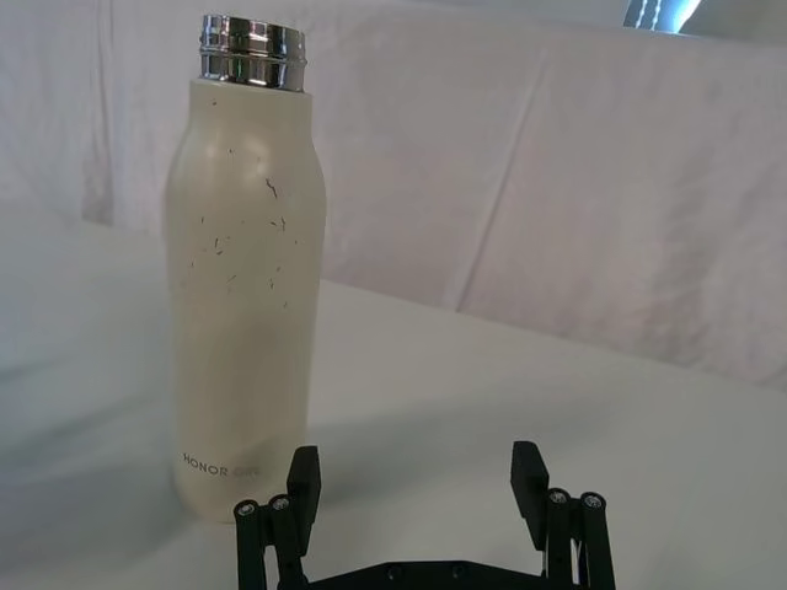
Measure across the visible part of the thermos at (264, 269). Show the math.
True size ≈ 6.3 cm
Opposite edges: (167, 264), (320, 273)
Size in pixels = √((320 - 167)² + (273 - 264)²) = 153 px
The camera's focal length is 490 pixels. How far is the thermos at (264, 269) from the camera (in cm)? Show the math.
Depth = focal length · true size / size in pixels = 490 · 6.3 / 153 = 20.2 cm
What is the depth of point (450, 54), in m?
0.503
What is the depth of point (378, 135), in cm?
55.0
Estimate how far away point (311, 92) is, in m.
0.557
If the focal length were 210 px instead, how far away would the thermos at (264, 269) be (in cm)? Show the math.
Depth = focal length · true size / size in pixels = 210 · 6.3 / 153 = 8.6 cm
